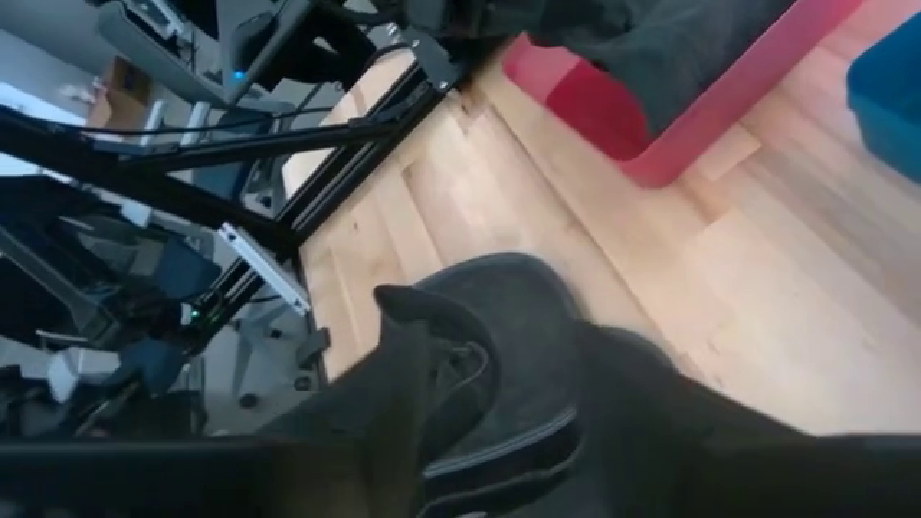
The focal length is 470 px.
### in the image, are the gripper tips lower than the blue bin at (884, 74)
Yes

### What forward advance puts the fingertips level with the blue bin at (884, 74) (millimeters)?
Roughly 187 mm

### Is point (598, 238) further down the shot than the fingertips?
No

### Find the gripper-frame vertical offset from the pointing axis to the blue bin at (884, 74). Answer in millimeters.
Up by 64 mm

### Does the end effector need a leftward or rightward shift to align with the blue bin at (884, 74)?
Right

